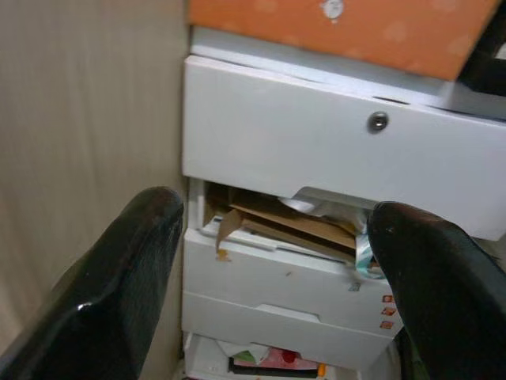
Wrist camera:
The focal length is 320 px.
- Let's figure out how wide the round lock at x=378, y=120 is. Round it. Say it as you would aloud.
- two centimetres
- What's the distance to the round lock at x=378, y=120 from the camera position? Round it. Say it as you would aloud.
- thirty-five centimetres
